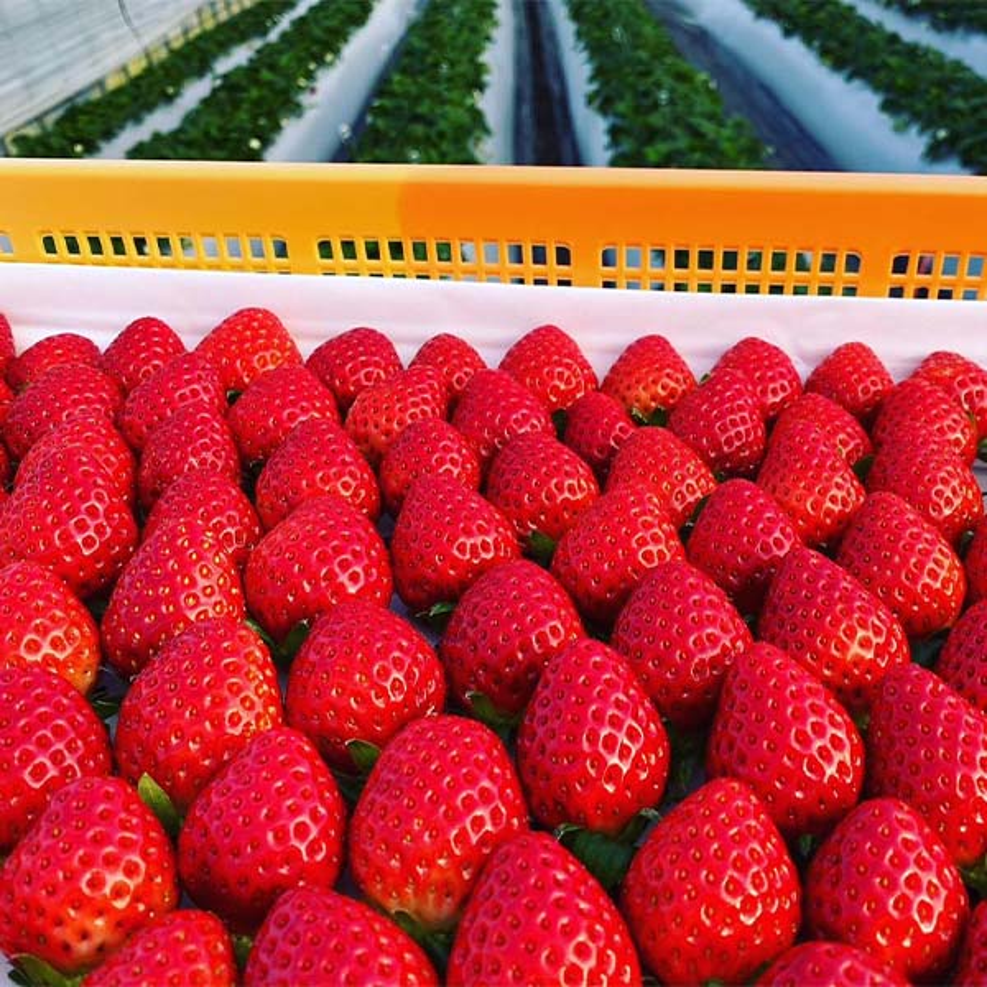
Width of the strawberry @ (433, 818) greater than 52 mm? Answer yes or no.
no
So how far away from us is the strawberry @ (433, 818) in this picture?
333 mm
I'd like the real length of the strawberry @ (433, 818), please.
41 mm
